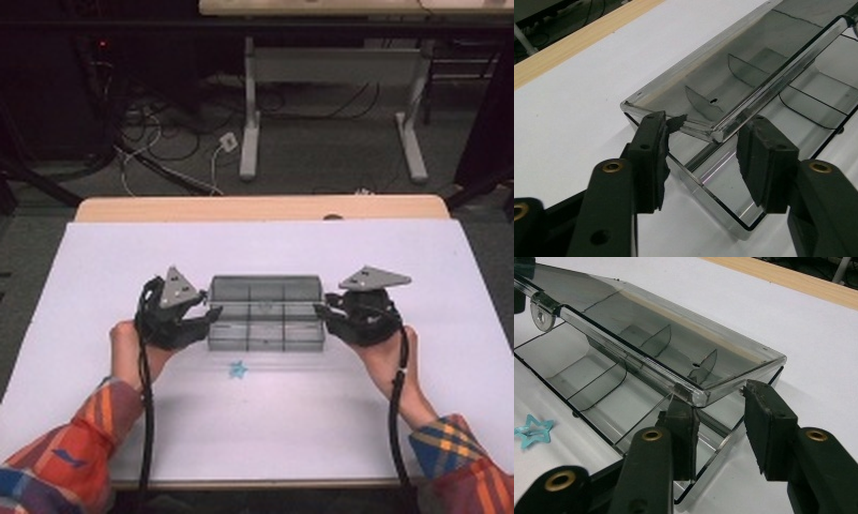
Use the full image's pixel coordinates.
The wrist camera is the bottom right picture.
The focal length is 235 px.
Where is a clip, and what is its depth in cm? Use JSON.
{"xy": [532, 430], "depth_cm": 19.0}
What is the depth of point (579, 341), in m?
0.23
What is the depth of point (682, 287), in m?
0.33
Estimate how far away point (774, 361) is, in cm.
16.7
